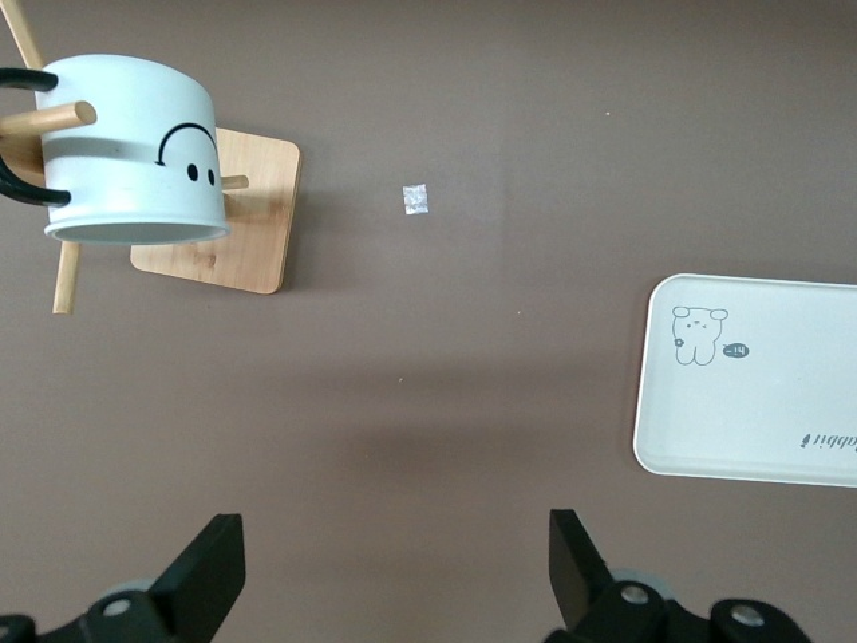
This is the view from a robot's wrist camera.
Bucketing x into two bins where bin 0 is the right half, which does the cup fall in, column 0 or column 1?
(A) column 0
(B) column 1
B
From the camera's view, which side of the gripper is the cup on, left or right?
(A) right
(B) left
B
